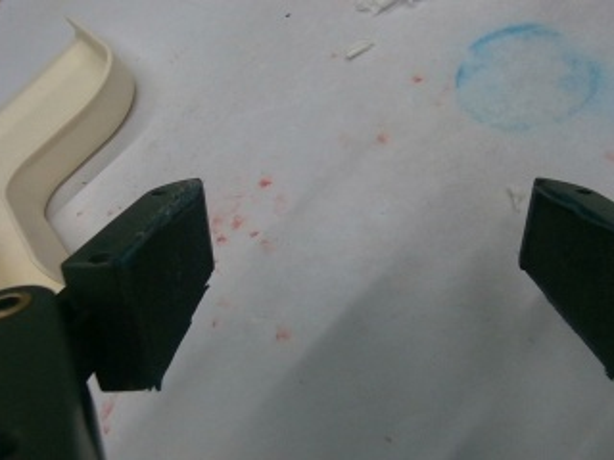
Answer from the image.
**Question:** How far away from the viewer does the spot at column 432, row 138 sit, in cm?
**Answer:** It's about 13.9 cm away.

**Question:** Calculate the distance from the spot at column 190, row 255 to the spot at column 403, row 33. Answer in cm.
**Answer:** They're about 13.2 cm apart.

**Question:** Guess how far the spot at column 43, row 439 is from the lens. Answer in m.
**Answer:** Maybe 0.046 m.

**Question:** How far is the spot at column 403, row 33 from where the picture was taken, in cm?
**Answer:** Looks like 16.7 cm.

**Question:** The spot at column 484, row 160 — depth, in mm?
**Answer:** Close to 128 mm.

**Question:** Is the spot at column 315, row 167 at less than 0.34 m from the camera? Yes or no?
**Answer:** Yes.

